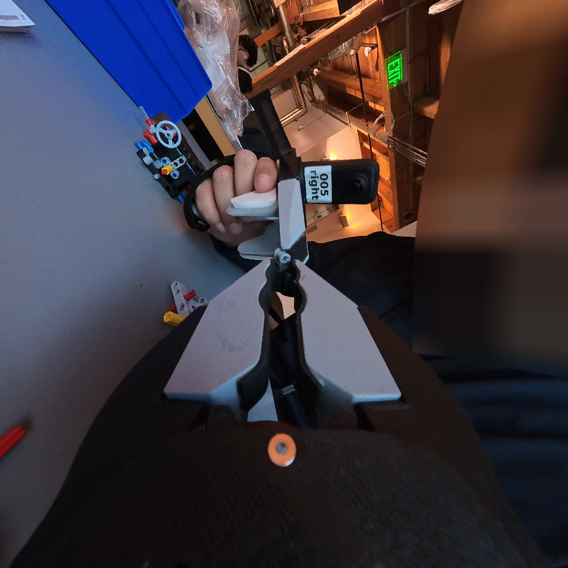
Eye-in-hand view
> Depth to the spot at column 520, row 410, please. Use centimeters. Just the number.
24.5
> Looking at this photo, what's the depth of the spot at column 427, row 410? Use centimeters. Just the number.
6.1
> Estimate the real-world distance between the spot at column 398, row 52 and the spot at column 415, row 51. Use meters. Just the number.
0.321
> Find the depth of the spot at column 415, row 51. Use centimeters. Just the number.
326.0
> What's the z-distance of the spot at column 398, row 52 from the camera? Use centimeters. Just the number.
315.0
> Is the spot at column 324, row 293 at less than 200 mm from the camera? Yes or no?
Yes
